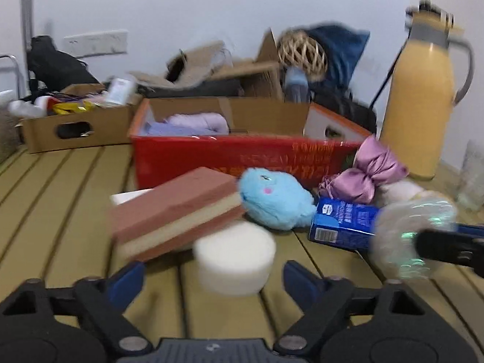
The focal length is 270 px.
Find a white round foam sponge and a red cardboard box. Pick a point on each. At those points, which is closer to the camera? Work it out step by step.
White round foam sponge: at (234, 257), depth ≈ 18.8 cm
Red cardboard box: at (292, 152), depth ≈ 31.2 cm
Comparison: 18.8 < 31.2
Closer to the camera: white round foam sponge
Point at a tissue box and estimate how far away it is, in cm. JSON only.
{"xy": [343, 225], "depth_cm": 24.0}
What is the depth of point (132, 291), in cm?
12.4
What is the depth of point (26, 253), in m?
0.215
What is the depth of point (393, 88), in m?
0.402
